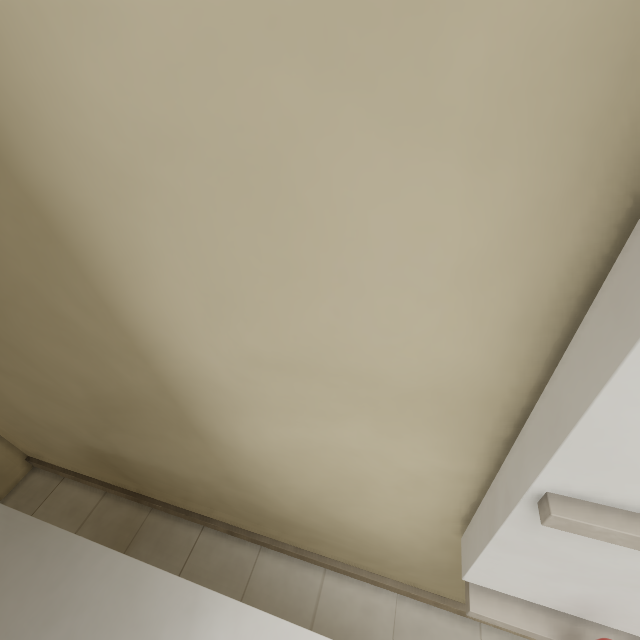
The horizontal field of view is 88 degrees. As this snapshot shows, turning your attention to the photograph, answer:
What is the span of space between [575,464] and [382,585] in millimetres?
1406

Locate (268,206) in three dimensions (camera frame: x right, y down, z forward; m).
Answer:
(-0.067, -0.149, 0.429)

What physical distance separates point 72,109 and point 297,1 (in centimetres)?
32.7

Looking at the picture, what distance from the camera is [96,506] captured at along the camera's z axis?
183.3 cm

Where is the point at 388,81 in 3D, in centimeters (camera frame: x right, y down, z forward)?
(6.4, -22.4, 30.8)

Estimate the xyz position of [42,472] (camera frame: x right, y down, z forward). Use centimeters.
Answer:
(-171.0, 94.0, 202.0)

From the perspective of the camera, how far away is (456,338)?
1.566 ft

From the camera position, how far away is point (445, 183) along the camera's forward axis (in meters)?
0.350

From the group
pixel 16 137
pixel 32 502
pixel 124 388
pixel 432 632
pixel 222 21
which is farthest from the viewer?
pixel 32 502

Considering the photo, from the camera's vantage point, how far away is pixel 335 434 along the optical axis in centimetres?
75.6

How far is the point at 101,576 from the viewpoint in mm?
932

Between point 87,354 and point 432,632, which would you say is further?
point 432,632

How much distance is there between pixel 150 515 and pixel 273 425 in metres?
1.474

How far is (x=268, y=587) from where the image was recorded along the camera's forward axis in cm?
148.6

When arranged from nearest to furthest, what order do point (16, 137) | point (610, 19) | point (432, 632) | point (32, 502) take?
point (610, 19)
point (16, 137)
point (432, 632)
point (32, 502)

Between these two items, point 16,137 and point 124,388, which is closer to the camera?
point 16,137

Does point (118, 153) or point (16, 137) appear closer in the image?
point (118, 153)

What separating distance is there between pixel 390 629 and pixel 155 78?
6.183 ft

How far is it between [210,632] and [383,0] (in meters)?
1.227

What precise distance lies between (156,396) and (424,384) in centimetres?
73.0

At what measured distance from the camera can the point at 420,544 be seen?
1.043 m

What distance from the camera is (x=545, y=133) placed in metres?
0.299

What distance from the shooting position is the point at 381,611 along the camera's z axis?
138.9 centimetres
